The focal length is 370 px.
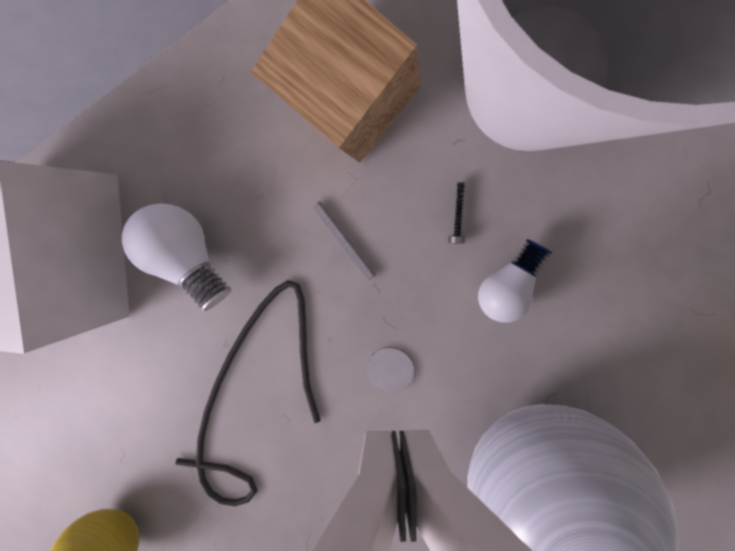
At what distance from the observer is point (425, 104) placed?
16.4 centimetres

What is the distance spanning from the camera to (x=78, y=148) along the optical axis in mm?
195

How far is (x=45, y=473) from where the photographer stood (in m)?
0.237

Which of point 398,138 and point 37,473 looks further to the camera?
point 37,473

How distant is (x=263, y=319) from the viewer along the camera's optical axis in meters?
0.194

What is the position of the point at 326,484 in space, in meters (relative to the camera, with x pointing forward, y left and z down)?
(0.205, 0.023, 0.114)

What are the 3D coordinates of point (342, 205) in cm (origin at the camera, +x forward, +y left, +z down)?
(17.8, 1.2, -3.3)

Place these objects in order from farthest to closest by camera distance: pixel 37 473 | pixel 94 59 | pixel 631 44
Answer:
pixel 94 59 → pixel 37 473 → pixel 631 44

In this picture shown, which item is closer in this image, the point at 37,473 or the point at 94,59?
the point at 37,473

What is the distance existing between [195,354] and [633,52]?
235mm

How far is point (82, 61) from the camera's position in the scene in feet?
1.884

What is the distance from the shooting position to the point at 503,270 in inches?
6.19

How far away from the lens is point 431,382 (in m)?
0.185

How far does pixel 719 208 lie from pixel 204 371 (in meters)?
0.252

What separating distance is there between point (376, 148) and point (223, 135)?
0.248ft

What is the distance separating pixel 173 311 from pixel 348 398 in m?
0.105

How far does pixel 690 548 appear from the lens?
17.8cm
